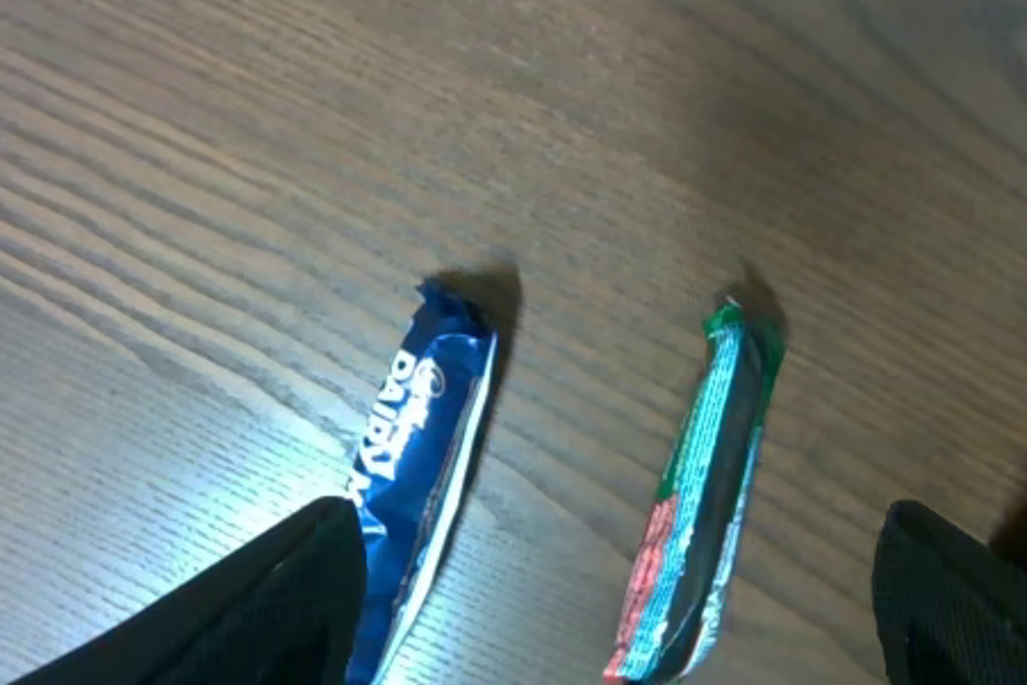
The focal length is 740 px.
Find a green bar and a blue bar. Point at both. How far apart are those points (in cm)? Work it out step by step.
Green bar: at (704, 481), depth ~ 24.1 cm
Blue bar: at (422, 433), depth ~ 24.1 cm
Difference across the image ~ 9.3 cm
Depth difference = 24.1 - 24.1 = 0.0 cm
Total distance = sqrt(difference across the image**2 + depth difference**2) = sqrt(9.3**2 + 0.0**2) = 9.3 cm
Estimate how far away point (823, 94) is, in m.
0.277
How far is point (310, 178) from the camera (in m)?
0.265
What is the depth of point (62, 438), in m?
0.257
